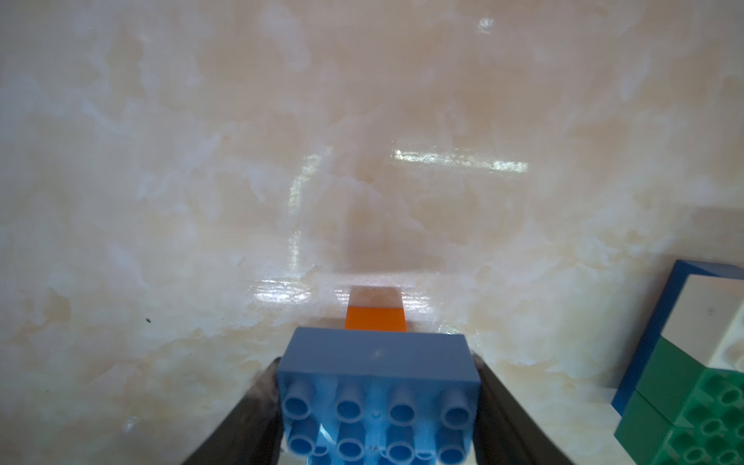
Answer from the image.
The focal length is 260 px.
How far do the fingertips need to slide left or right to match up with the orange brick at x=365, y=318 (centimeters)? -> left by 0.3
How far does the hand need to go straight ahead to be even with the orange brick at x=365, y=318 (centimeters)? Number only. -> 4.2
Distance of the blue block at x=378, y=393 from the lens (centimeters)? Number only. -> 7.5
